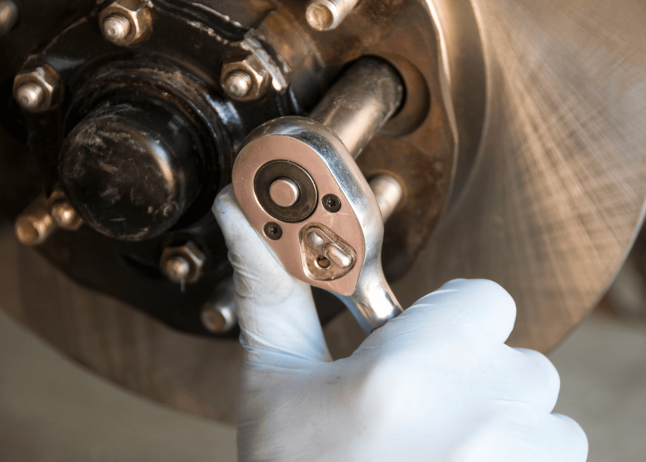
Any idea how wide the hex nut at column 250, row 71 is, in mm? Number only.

17

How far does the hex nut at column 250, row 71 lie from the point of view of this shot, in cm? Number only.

30.2

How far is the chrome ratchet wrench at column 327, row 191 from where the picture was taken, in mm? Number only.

278

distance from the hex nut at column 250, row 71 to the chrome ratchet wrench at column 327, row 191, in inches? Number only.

2.2

